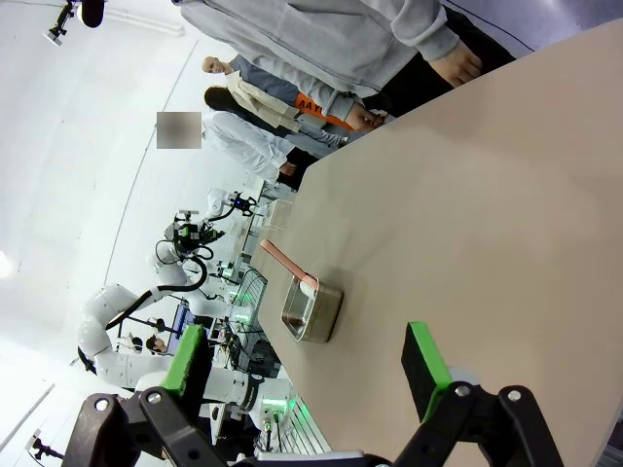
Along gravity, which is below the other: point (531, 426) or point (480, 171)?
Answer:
point (480, 171)
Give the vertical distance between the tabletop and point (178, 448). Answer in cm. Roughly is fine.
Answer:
approx. 27 cm
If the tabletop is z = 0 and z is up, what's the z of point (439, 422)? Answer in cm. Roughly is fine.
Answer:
approx. 20 cm
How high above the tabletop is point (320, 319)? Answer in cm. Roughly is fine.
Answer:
approx. 4 cm
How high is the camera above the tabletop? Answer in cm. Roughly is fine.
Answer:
approx. 27 cm
